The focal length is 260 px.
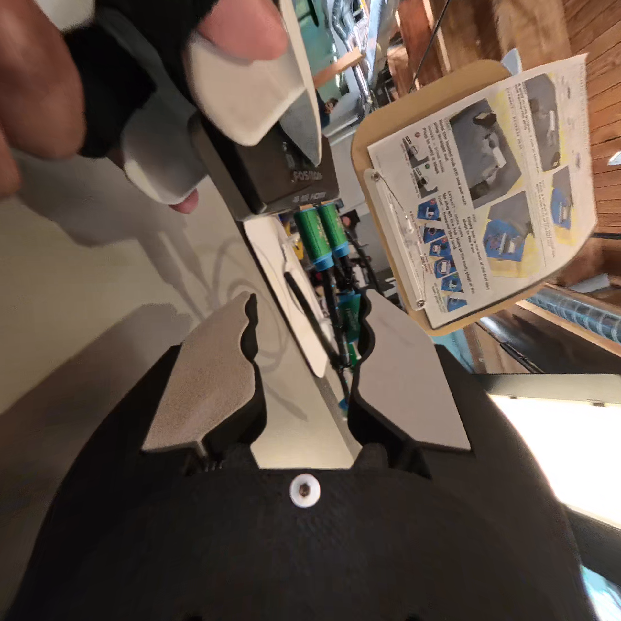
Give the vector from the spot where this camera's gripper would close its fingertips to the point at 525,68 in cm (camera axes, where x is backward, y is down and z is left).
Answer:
(-219.8, -216.5, -193.3)

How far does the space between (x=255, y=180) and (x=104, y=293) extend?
8.6 centimetres

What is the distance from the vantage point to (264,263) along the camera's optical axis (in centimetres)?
30.1

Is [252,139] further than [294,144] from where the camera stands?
No

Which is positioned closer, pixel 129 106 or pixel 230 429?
pixel 230 429

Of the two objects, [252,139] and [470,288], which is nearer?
[252,139]

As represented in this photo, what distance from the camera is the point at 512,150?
1.177 ft

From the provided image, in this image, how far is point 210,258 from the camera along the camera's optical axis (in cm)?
20.8

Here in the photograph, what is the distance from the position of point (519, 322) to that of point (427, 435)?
14.923 ft

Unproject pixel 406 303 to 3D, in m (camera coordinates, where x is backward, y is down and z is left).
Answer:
(-0.401, -0.011, -0.148)

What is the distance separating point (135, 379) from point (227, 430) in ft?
0.253

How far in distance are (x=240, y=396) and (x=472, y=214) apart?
1.389ft

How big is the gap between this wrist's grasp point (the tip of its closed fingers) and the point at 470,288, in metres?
0.355

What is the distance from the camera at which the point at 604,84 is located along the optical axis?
2105 mm

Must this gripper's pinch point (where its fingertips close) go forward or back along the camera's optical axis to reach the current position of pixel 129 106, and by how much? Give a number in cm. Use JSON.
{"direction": "back", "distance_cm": 5.3}

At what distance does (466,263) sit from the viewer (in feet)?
1.277

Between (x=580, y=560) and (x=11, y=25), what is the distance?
2.513 feet

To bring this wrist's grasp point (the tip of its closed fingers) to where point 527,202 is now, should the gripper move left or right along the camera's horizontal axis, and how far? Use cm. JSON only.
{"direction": "right", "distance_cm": 31.5}

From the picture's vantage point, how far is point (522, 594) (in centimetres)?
3.8

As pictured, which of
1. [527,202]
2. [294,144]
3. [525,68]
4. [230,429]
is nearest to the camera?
[230,429]

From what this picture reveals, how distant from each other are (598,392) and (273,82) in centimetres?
53.7

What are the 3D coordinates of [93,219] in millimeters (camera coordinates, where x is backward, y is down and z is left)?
(-127, -44, 105)

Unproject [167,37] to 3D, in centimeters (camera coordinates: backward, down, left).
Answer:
(-6.6, -6.9, 3.6)

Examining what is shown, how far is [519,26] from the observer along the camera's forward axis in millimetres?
2256

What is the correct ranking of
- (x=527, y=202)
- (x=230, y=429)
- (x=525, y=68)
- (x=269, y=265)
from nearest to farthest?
(x=230, y=429), (x=269, y=265), (x=527, y=202), (x=525, y=68)

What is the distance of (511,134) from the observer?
35.4cm

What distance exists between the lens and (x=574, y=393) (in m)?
0.392
